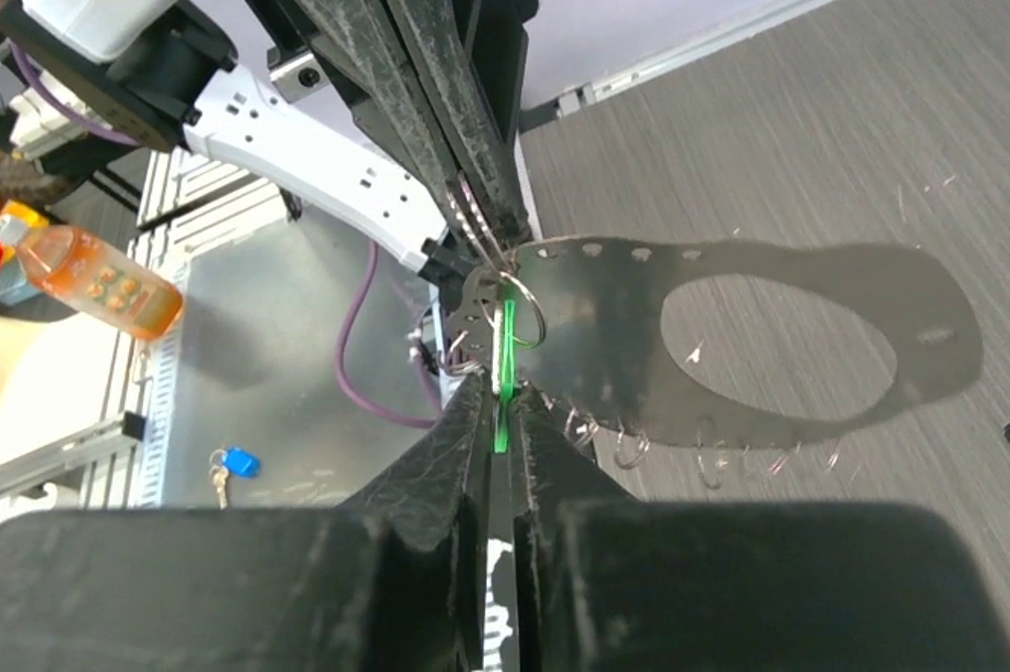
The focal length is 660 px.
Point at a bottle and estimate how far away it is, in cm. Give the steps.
Pixel: (79, 269)
Endpoints: (67, 302), (101, 240)
Size in the image = √((101 - 67)² + (302 - 240)²) = 71 px
Actual size ≈ 7.6 cm
Distance from the camera = focal length · actual size / size in the image = 660 · 7.6 / 71 = 70.6 cm
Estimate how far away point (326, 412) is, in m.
0.655
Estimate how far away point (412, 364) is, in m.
0.642
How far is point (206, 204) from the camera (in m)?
0.907
